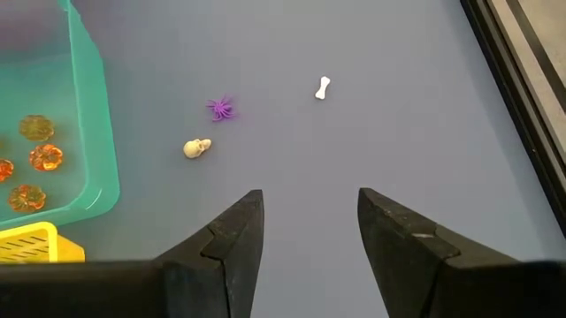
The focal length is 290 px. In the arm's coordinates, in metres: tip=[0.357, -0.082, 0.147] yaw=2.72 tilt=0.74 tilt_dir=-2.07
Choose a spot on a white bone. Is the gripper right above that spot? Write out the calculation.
White bone: at (323, 87)
Where the gripper would land: (281, 245)
Offset right in the image ≈ 0.042 m
Offset up in the image ≈ 0.155 m
Image right, in the arm's axes = (cos(yaw), sin(yaw)) = (cos(2.72), sin(2.72)) = (-0.912, 0.409)
Image up, in the arm's axes = (-sin(yaw), cos(yaw)) = (-0.409, -0.912)
Move = offset right × image right + offset up × image up = 0.042 × (-0.912, 0.409) + 0.155 × (-0.409, -0.912) = (-0.102, -0.124) m
New position = tip + move = (0.357, -0.082) + (-0.102, -0.124) = (0.255, -0.206) m
Distance to move = √((-0.102)² + (-0.124)²) = 0.161 m
Lined up (within 0.02 m)? 0.161 ≥ 0.02, so no
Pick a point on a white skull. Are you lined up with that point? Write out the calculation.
White skull: at (196, 147)
Where the gripper would land: (281, 245)
Offset right in the image ≈ -0.076 m
Offset up in the image ≈ 0.082 m
Image right, in the arm's axes = (cos(yaw), sin(yaw)) = (cos(2.72), sin(2.72)) = (-0.912, 0.409)
Image up, in the arm's axes = (-sin(yaw), cos(yaw)) = (-0.409, -0.912)
Move = offset right × image right + offset up × image up = -0.076 × (-0.912, 0.409) + 0.082 × (-0.409, -0.912) = (0.036, -0.106) m
New position = tip + move = (0.357, -0.082) + (0.036, -0.106) = (0.393, -0.188) m
Distance to move = √(0.036² + (-0.106)²) = 0.112 m
Lined up (within 0.02 m)? 0.112 ≥ 0.02, so no
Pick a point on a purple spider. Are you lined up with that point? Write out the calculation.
Purple spider: at (220, 108)
Where the gripper would land: (281, 245)
Offset right in the image ≈ -0.059 m
Offset up in the image ≈ 0.127 m
Image right, in the arm's axes = (cos(yaw), sin(yaw)) = (cos(2.72), sin(2.72)) = (-0.912, 0.409)
Image up, in the arm's axes = (-sin(yaw), cos(yaw)) = (-0.409, -0.912)
Move = offset right × image right + offset up × image up = -0.059 × (-0.912, 0.409) + 0.127 × (-0.409, -0.912) = (0.002, -0.140) m
New position = tip + move = (0.357, -0.082) + (0.002, -0.140) = (0.359, -0.222) m
Distance to move = √(0.002² + (-0.140)²) = 0.140 m
Lined up (within 0.02 m)? 0.140 ≥ 0.02, so no
